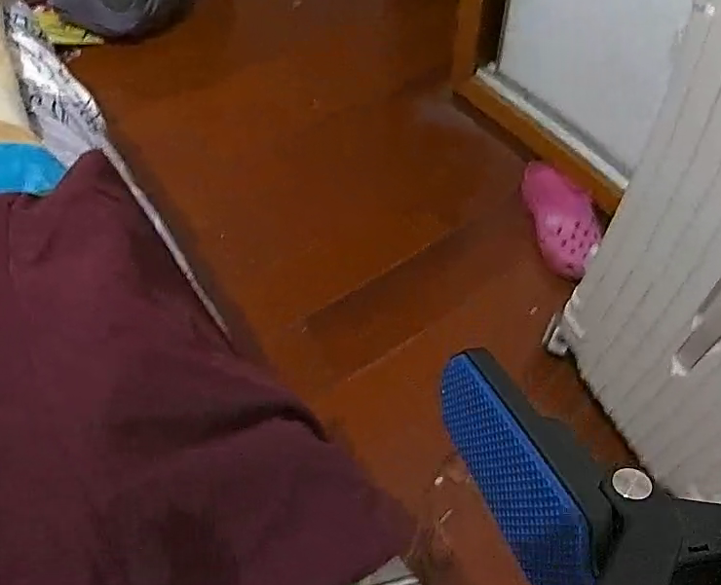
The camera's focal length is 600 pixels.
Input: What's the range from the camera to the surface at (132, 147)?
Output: 1.071 meters or so.
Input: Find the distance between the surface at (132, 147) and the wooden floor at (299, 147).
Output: roughly 0.329 meters
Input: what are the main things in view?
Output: maroon cloth, pink clog with holes, blue and black gripper finger, white ribbed object, brown wooden floor
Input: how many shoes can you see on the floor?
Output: there's just one shoe in view.
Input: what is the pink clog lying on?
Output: it's lying on the reddish-brown wooden floor.
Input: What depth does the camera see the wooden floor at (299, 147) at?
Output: The wooden floor at (299, 147) sits about 1.093 meters away.
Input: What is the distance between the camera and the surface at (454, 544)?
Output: The camera is 0.721 meters from the surface at (454, 544).
